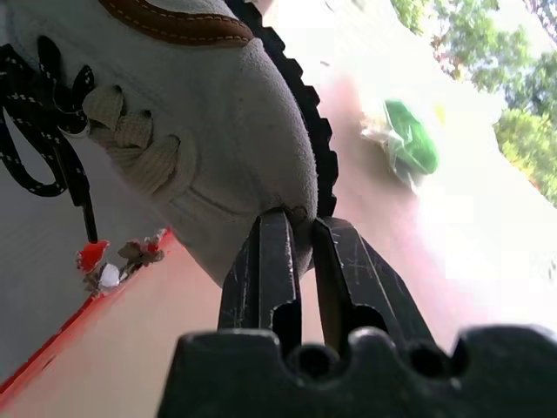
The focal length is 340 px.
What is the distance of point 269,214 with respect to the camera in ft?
0.311

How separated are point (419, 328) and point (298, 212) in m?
0.047

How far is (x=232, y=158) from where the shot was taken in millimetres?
102

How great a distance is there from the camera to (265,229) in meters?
0.085

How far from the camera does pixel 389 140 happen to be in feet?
1.191

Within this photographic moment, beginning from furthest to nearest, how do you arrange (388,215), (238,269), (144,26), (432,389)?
(388,215) > (144,26) > (238,269) > (432,389)

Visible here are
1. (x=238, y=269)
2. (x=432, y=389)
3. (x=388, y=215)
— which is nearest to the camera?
(x=432, y=389)

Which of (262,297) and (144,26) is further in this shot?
(144,26)

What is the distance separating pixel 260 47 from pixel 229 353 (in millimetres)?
78

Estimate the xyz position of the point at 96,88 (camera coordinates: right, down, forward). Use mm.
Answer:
(-58, -39, 112)

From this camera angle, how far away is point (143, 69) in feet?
0.334

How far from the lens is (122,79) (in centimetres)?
10.6

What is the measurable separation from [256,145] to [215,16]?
0.118 feet

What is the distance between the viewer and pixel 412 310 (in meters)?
0.065

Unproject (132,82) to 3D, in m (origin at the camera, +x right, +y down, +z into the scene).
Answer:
(-0.044, -0.039, 0.105)

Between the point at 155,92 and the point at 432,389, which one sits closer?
the point at 432,389

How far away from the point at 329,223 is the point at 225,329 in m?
0.041

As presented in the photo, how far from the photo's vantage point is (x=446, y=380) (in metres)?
0.053

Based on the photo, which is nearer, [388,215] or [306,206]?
[306,206]

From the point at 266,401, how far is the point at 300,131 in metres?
0.067

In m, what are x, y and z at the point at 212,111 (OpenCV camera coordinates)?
(-0.018, -0.028, 0.099)

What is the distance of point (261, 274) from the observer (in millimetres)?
68

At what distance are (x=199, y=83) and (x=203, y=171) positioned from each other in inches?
1.05
